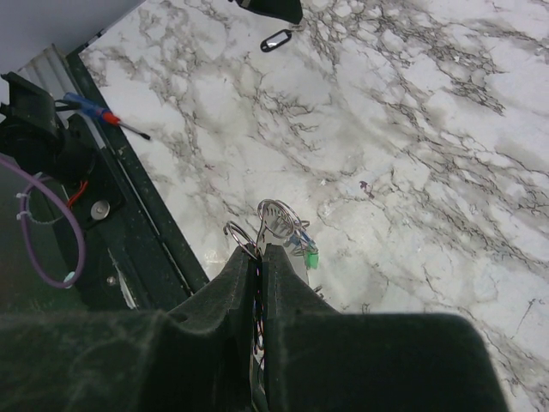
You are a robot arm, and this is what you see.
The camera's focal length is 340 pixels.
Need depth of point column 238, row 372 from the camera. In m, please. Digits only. 0.085
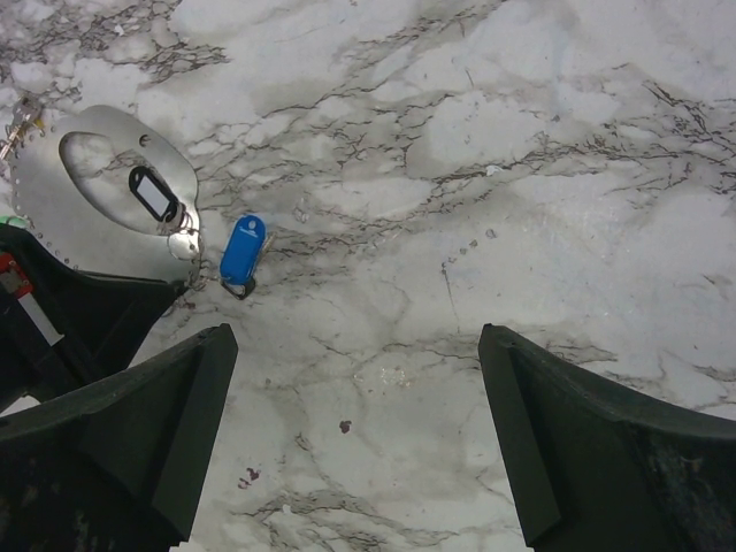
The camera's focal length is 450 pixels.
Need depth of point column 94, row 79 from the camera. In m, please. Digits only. 0.325
